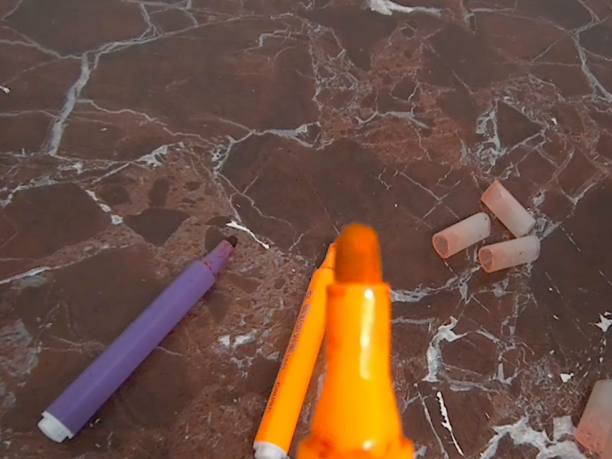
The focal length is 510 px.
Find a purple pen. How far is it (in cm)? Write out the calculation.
Pixel: (136, 344)
Opposite edges: (47, 436), (232, 244)
Apparent size = √((232 - 47)² + (436 - 244)²) = 267 px
True size ≈ 11.8 cm
Depth = focal length · true size / apparent size = 510 · 11.8 / 267 = 22.5 cm
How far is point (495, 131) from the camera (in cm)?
37.6
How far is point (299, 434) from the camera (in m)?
0.24
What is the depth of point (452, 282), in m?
0.30
